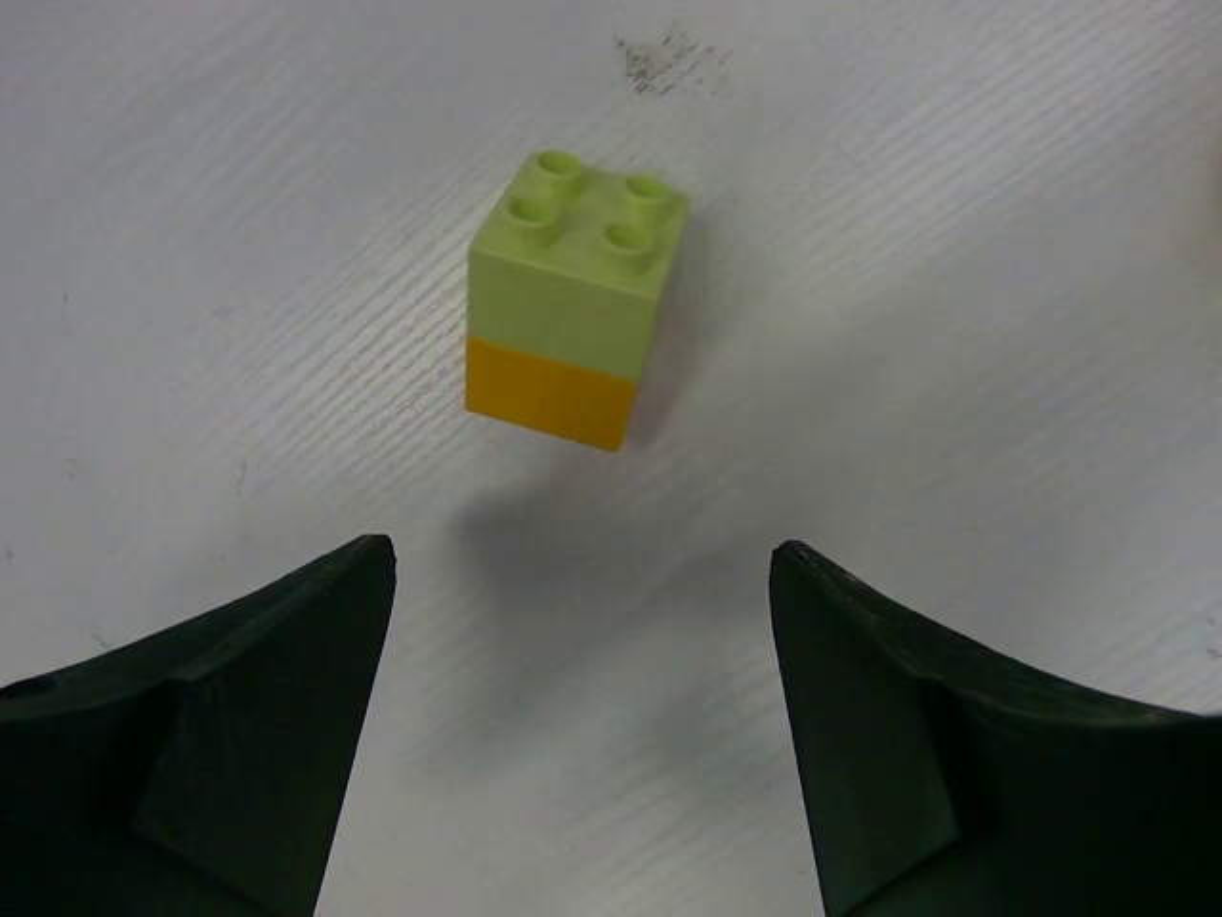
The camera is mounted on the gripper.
Q: Hey, can you tell me if the green brick @ (569,258) is wider than 2cm?
A: yes
Q: To reach the green brick @ (569,258), which vertical direction in the picture must the orange brick @ (548,396) travel?
A: up
